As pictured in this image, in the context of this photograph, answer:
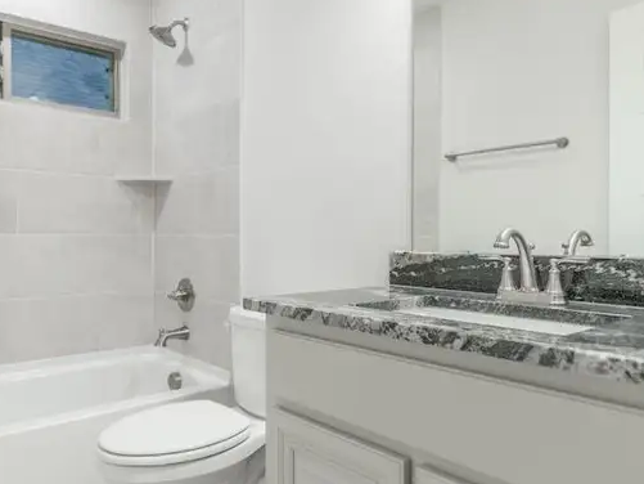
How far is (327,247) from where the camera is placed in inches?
77.8

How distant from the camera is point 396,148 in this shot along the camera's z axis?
177 cm

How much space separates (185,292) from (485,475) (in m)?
1.89

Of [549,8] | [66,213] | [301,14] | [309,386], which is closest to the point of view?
[309,386]

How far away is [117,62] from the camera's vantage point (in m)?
2.74

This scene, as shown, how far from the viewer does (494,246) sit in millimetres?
1425

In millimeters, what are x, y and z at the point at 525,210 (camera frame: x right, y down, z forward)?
(523, -81, 1510)

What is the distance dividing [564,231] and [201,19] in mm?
1877

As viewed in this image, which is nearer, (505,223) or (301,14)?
(505,223)

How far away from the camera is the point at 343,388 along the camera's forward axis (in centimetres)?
110

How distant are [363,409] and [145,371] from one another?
1795mm

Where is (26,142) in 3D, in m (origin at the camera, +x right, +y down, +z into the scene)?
(-1.35, -0.46, 2.34)

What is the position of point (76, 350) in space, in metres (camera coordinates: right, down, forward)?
(-1.19, 0.53, 2.50)

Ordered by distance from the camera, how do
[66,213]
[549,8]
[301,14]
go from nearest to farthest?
[549,8], [301,14], [66,213]

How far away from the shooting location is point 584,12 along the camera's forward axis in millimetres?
1435

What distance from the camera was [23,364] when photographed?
90.7 inches

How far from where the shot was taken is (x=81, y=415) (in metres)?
1.82

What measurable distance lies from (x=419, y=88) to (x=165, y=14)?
1.65 meters

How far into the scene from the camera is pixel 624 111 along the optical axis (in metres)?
1.36

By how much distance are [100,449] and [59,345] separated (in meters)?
1.16

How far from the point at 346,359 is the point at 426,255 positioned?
0.66m

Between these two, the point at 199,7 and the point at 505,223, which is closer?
the point at 505,223

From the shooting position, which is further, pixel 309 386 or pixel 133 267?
pixel 133 267
